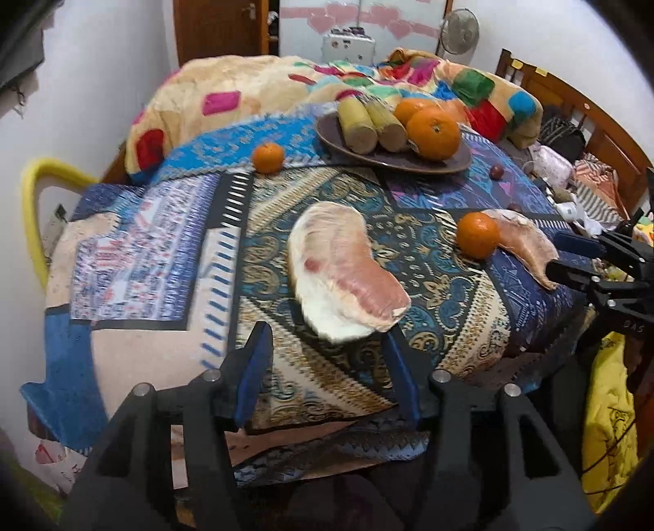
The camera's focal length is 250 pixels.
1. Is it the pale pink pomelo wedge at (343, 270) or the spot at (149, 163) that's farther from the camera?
spot at (149, 163)
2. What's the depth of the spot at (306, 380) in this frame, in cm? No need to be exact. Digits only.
12
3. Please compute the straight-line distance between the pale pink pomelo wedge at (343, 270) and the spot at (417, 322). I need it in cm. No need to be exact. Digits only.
6
